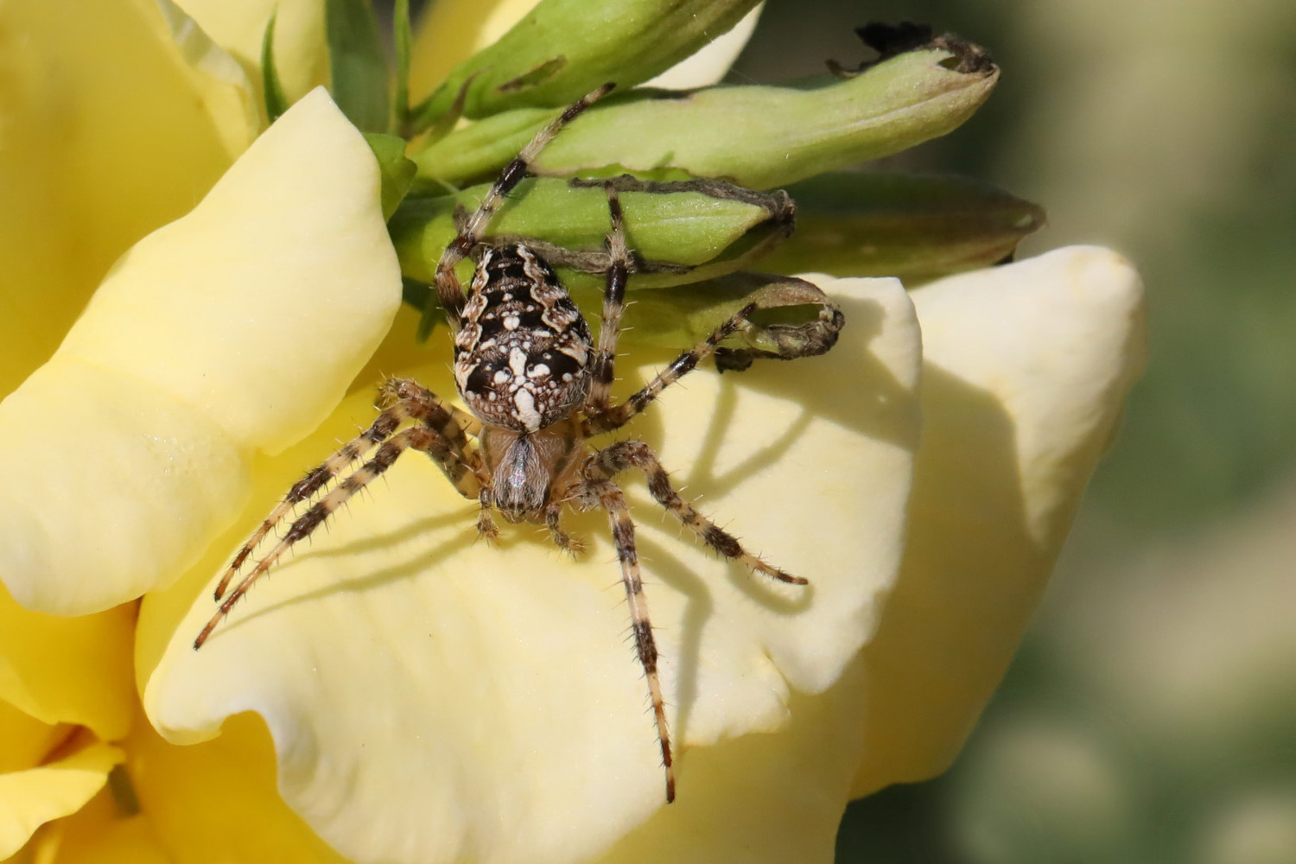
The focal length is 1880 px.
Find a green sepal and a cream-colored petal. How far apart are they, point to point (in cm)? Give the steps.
Green sepal: pixel (739, 126), depth ~ 7.5 cm
Cream-colored petal: pixel (994, 483), depth ~ 8.4 cm
Offset in the image plane ~ 1.9 cm
Depth offset = 8.4 - 7.5 = 0.9 cm
Straight-line distance = sqrt(offset in the image plane**2 + depth offset**2) = sqrt(1.9**2 + 0.9**2) = 2.1 cm
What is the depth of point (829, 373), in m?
0.075
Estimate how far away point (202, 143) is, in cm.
7.4
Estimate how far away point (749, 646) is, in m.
0.072
